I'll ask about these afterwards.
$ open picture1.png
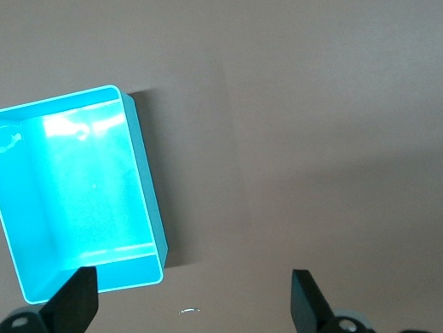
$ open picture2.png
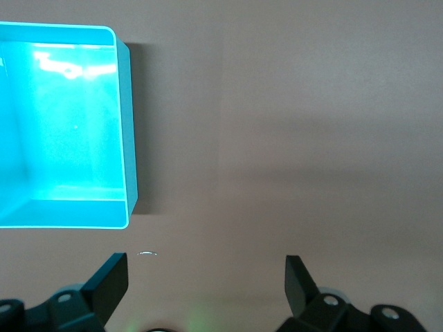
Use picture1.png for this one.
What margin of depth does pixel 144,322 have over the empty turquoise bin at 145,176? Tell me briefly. 89 mm, approximately.
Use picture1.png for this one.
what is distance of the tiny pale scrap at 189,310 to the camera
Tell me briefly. Somewhere near 653 mm.
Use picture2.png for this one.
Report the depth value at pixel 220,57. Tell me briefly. Somewhere near 494 mm.
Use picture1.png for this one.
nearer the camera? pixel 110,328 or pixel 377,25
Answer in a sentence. Pixel 377,25 is closest.
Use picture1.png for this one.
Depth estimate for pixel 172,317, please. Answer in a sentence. It's roughly 656 mm from the lens.
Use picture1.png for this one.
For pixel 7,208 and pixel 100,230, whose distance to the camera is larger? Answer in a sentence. Pixel 100,230 lies farther out.
